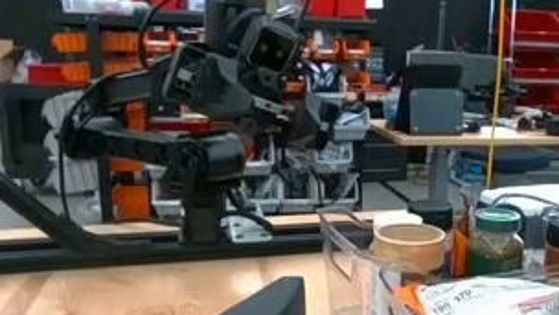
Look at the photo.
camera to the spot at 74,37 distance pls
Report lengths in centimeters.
approximately 261.4 cm

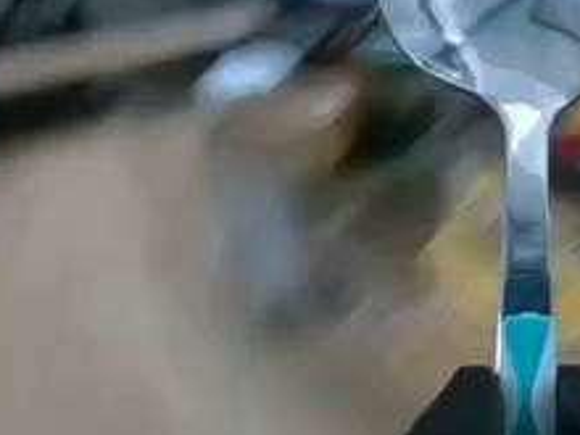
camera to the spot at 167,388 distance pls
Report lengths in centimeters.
approximately 41.5 cm

